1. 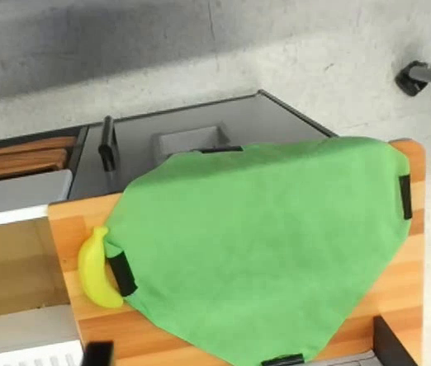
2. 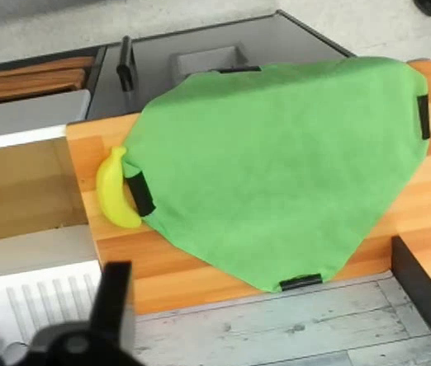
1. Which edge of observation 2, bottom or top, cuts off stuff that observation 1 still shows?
top
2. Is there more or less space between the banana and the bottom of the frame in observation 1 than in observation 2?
less
